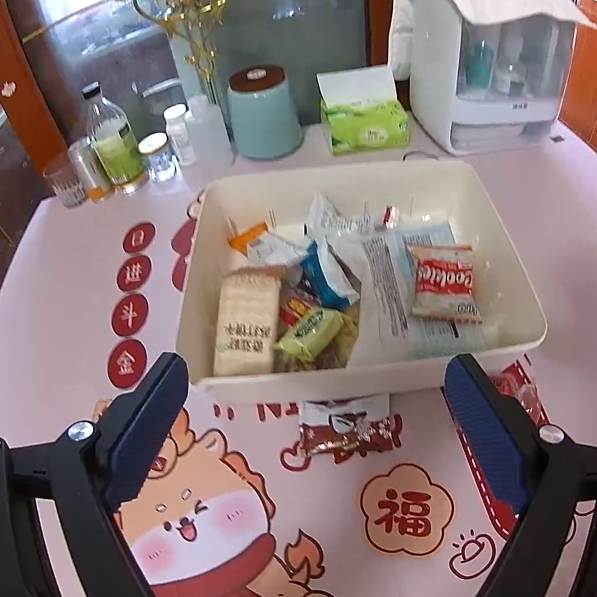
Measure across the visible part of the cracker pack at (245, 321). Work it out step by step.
Actual size ~ 6.0 cm
Opposite edges: (216, 319), (278, 324)
Apparent size = sqrt((278 - 216)**2 + (324 - 319)**2) = 62 px
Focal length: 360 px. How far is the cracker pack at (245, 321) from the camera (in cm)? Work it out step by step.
Depth = focal length * actual size / apparent size = 360 * 6.0 / 62 = 34.8 cm
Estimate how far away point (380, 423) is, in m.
0.294
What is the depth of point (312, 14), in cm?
50.1
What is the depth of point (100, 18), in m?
0.403
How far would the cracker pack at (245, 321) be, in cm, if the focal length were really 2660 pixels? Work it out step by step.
Depth = focal length * actual size / apparent size = 2660 * 6.0 / 62 = 257.4 cm
